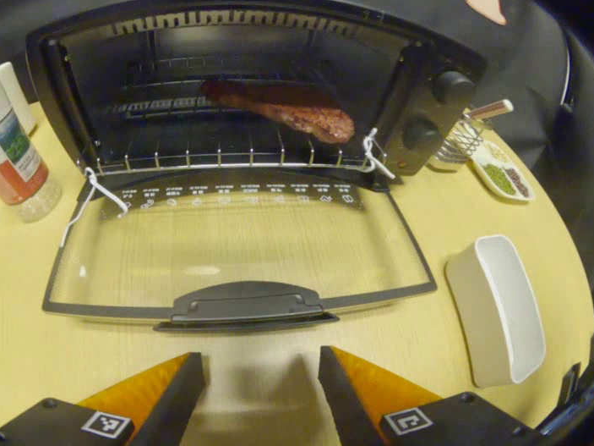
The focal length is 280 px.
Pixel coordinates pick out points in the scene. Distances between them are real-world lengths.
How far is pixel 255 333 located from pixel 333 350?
57 mm

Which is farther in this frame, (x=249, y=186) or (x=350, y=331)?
(x=249, y=186)

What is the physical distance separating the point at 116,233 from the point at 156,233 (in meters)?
0.036

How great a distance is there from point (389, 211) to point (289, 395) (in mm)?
186

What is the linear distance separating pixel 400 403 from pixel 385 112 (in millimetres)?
219

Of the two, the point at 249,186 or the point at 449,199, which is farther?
the point at 449,199

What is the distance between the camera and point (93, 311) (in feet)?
0.395

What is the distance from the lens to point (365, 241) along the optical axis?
0.215 meters

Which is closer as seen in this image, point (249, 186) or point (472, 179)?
point (249, 186)

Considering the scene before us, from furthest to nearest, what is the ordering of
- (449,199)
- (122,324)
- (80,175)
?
(449,199), (80,175), (122,324)

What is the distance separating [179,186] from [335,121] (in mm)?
145

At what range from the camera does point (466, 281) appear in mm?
188

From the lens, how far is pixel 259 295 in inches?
5.68

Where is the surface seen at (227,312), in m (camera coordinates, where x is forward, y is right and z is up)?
(0.134, -0.036, -0.055)

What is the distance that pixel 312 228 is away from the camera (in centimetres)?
21.6

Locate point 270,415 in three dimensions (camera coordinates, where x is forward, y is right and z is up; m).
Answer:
(0.130, -0.011, -0.137)

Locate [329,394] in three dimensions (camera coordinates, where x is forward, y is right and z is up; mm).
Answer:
(109, 20, -96)

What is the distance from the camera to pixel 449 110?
0.191m

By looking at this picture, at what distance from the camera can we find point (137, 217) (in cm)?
19.3

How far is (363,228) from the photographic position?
0.223m

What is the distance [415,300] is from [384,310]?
1.31 inches

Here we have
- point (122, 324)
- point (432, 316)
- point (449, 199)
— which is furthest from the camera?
point (449, 199)

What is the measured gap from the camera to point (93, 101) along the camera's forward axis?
0.159 meters
